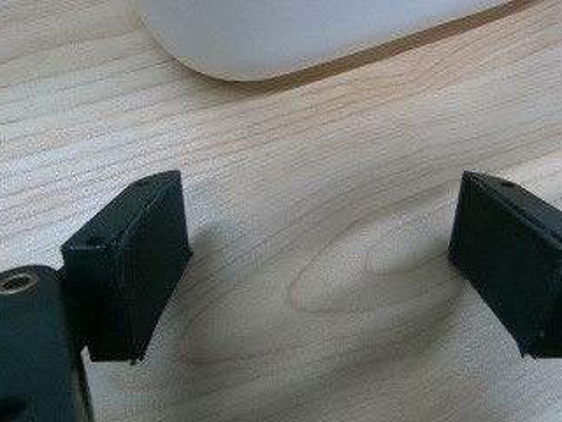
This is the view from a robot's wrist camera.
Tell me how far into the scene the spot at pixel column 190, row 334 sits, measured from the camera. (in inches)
The depth is 3.8 inches.
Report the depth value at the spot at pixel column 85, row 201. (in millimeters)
Somewhere near 114 millimeters.
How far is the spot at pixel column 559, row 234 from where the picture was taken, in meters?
The depth is 0.065 meters.
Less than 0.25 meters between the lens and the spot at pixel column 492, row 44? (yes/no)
yes
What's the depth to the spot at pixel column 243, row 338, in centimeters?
Depth: 9.7 centimeters.
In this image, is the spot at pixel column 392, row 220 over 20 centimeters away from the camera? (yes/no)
no
